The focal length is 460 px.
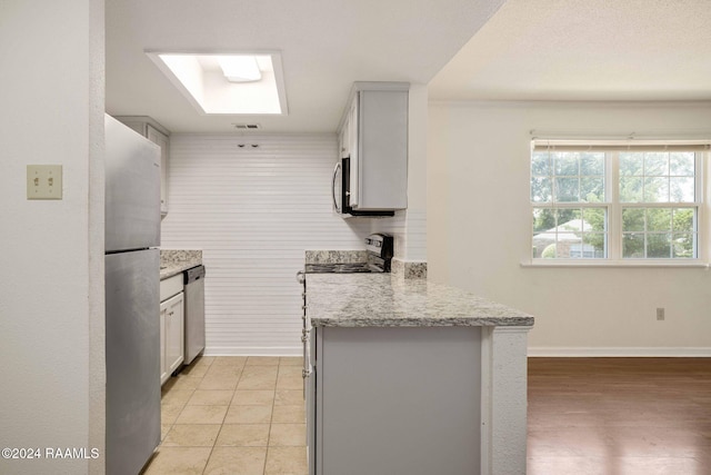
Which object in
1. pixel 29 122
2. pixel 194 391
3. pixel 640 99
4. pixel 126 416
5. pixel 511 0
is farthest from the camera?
pixel 640 99

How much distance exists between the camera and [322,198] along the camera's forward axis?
14.9 ft

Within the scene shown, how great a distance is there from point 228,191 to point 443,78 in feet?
7.40

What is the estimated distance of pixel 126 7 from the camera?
1.95 metres

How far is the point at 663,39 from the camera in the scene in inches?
118

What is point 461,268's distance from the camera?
4355 mm

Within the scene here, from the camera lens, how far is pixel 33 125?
4.99 feet

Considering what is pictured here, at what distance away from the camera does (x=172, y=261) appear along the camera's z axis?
443 centimetres

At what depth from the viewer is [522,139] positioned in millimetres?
4332

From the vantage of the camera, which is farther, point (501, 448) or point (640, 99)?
point (640, 99)

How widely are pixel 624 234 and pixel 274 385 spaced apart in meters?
3.54

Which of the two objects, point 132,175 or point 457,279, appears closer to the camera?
point 132,175

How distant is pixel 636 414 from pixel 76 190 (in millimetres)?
3447

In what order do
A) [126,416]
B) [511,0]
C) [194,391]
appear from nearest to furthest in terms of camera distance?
[126,416]
[511,0]
[194,391]

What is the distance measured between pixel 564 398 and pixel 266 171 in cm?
321

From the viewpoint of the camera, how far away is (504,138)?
4.32 m

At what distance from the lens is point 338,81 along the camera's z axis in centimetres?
293

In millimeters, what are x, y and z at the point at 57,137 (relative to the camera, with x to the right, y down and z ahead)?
(-981, -329, 1523)

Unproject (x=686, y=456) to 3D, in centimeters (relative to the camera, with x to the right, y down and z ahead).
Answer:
(178, 118, 250)

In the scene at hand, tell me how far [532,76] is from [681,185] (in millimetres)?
2090

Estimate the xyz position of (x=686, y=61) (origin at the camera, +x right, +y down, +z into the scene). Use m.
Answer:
(2.43, -1.29, 3.41)

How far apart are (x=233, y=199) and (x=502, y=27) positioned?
284 cm

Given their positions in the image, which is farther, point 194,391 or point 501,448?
point 194,391
